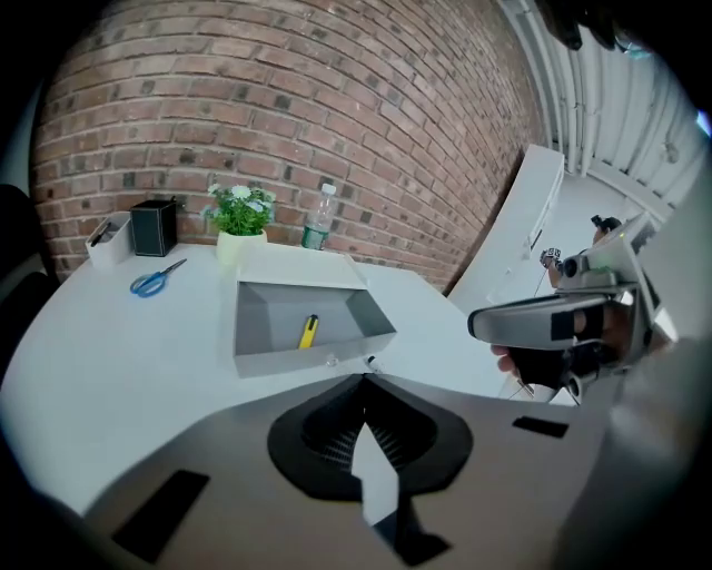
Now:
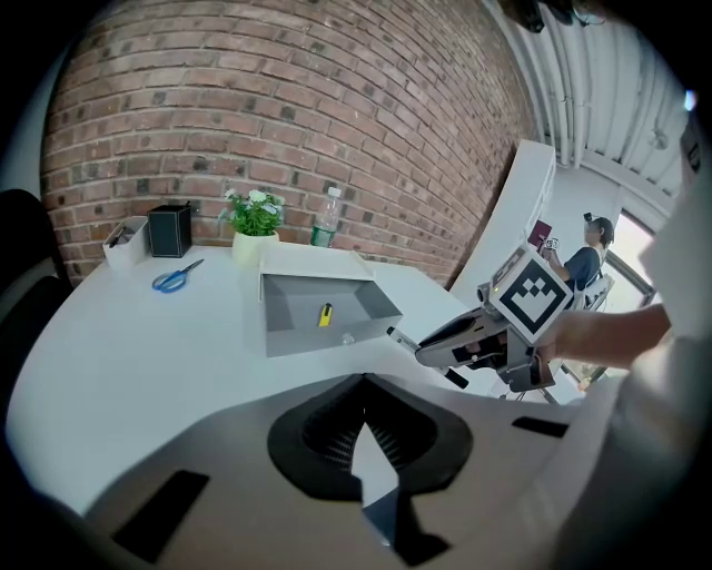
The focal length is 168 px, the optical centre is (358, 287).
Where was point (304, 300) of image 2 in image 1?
[288, 309]
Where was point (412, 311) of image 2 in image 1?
[407, 323]
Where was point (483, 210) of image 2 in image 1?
[487, 215]
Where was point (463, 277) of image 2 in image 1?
[462, 283]
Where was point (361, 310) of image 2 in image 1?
[351, 322]
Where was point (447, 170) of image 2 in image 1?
[453, 171]
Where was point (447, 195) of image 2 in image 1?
[451, 197]
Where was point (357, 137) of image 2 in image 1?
[357, 130]
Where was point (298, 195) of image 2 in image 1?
[291, 191]
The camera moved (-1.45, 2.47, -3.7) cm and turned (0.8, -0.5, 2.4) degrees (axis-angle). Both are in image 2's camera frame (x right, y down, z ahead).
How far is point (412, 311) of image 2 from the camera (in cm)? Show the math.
Match in image 1: (407, 323)
Lens distortion: small
With the camera's turn undone = (407, 323) rotated by (-0.8, 0.5, -2.4) degrees = (410, 323)
Disparity in y = 323 - 311 = 12 px
Pixels from centre = 323 - 287 = 36 px
Depth = (focal length × move down - pixels from centre × move ahead) / disparity = (168 × 2.47 - 36 × (-3.7)) / 12 = (414.96 - (-133.2)) / 12 = 548.16 / 12 = 45.7 cm
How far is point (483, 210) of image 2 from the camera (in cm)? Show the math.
Match in image 1: (487, 215)
Lens distortion: too large to triangulate
Depth ≈ 100.0 cm
